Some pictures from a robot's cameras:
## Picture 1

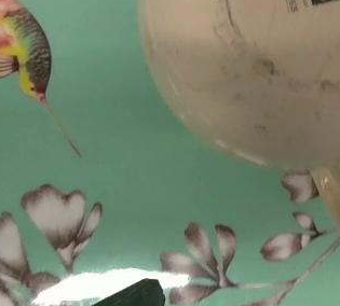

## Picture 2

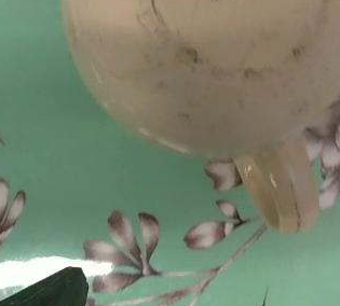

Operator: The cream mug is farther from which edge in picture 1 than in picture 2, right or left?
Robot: left
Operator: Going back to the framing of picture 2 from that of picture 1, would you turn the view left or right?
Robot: right
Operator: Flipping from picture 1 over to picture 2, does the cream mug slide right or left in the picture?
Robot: left
